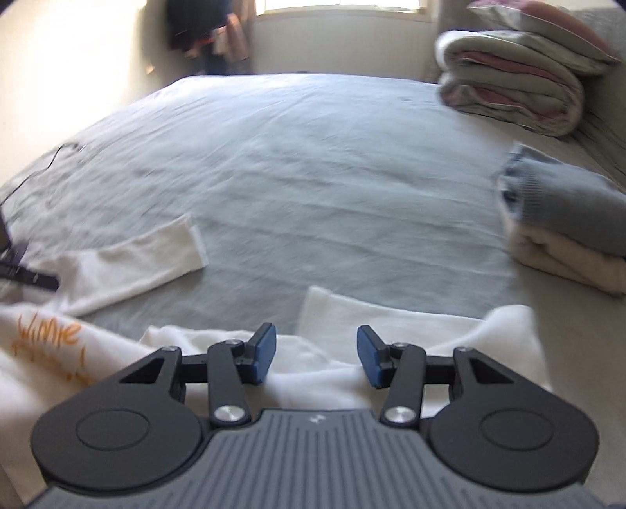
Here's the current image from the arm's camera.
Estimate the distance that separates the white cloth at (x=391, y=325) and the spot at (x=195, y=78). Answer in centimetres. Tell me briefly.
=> Just about 176.5 centimetres.
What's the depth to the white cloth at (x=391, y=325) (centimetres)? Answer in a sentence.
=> That's 20.1 centimetres.
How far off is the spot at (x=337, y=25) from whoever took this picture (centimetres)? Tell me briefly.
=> Depth: 177.4 centimetres.
